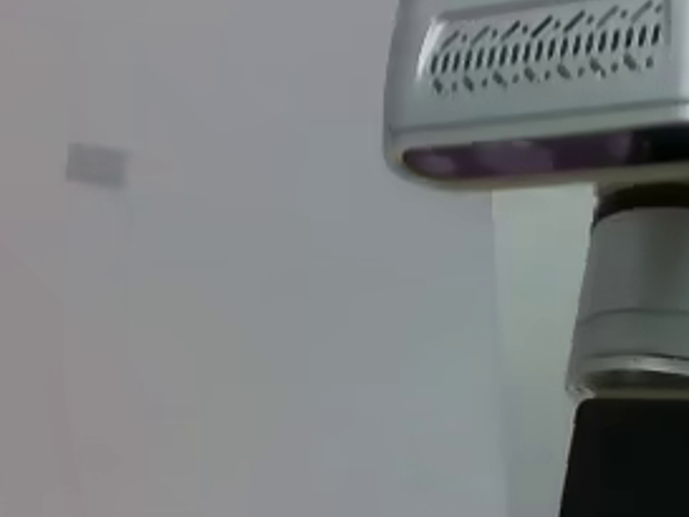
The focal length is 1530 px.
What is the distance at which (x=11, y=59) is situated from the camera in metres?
0.81

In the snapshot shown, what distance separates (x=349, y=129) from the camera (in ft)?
2.59

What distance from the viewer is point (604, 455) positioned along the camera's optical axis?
0.37 metres

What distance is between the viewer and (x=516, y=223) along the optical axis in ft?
9.33

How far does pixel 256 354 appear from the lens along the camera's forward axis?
0.81 metres

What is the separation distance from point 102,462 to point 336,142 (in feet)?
0.70

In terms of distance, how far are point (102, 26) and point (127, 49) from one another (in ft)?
0.05

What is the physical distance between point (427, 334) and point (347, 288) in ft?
0.16

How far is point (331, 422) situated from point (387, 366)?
0.139 feet

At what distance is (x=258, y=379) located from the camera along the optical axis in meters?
0.81

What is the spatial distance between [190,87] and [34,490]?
0.761 ft

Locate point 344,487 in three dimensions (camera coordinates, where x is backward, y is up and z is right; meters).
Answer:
(-0.813, -0.122, 0.000)

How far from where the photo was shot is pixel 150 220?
2.649 ft

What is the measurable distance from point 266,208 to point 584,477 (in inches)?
17.62

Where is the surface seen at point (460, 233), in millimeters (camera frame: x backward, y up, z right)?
(-789, 13, 60)

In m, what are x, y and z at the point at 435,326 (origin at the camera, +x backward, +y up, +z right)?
(-0.797, -0.035, 0.047)

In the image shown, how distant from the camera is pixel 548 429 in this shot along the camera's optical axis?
9.399 feet

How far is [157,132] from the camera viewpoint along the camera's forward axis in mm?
802
